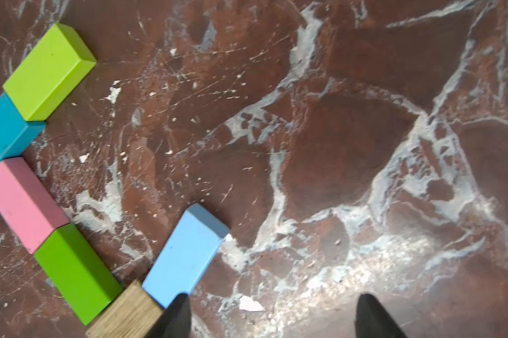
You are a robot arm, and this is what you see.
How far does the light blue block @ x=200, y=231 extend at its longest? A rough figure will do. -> 6 centimetres
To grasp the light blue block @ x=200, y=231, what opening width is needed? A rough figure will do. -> 3 centimetres
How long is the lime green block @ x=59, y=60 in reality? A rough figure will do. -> 6 centimetres
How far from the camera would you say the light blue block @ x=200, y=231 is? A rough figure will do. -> 19 centimetres
